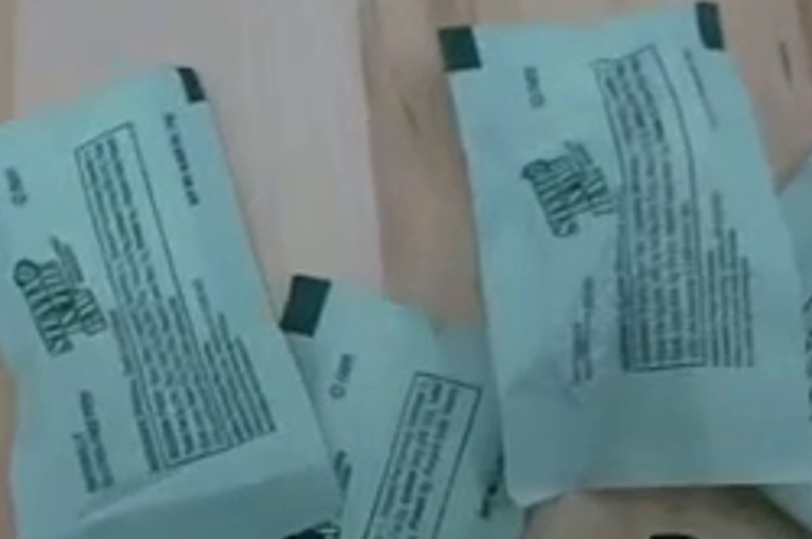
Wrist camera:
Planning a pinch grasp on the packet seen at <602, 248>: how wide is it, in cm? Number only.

3.3

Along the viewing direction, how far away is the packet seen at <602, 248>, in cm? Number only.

11.5

